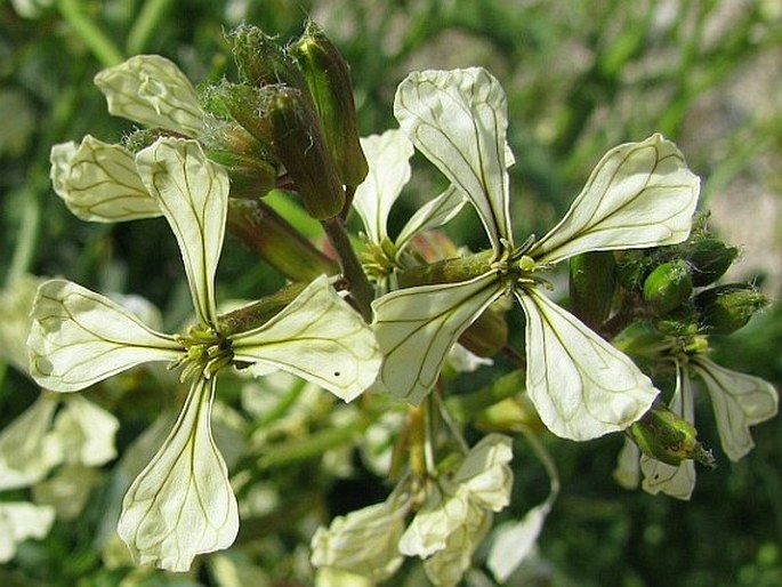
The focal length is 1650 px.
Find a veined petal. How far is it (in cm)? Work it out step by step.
Location: (183, 495)
Endpoints: (162, 568), (212, 378)
Size in pixels = √((212 − 162)² + (568 − 378)²) = 196 px
Actual size ≈ 1.3 cm
Depth = focal length × actual size ÷ size in pixels = 1650 × 1.3 ÷ 196 = 10.9 cm
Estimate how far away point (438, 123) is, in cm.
11.0
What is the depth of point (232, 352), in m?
0.111
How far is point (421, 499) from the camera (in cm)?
12.4
